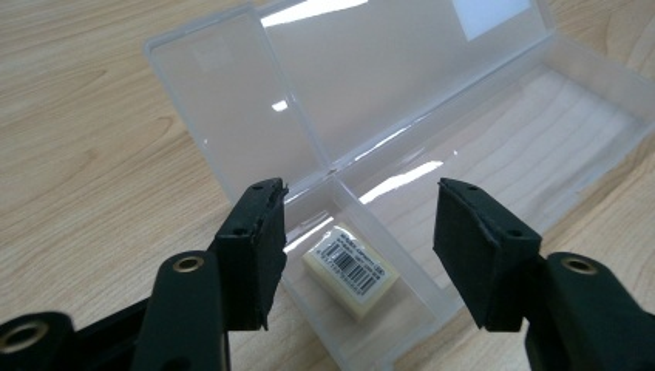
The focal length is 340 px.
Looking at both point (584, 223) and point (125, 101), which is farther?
point (125, 101)

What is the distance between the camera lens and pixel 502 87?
199 mm

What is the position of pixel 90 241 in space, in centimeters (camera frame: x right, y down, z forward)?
(-10.6, 2.5, 14.8)

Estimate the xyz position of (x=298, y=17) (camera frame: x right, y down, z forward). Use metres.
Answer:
(-0.011, -0.066, 0.131)

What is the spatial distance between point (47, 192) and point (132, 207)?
0.147 feet

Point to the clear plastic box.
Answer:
(478,146)

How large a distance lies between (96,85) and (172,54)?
126mm

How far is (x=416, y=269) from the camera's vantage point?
0.452ft

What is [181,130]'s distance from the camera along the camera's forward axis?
0.183 metres

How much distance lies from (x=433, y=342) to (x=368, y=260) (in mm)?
39

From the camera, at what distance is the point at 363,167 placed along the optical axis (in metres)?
0.158

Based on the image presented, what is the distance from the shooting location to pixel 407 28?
0.511 ft

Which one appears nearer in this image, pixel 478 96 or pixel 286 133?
pixel 286 133

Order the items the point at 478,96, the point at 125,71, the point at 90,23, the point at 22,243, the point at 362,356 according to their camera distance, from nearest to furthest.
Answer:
the point at 362,356 < the point at 22,243 < the point at 478,96 < the point at 125,71 < the point at 90,23

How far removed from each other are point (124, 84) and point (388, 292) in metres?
0.194

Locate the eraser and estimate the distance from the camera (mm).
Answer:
(352,269), 128 mm

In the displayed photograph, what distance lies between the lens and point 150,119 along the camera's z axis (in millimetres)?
187

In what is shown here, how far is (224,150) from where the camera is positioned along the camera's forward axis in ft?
0.408

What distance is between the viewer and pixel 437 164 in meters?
0.171
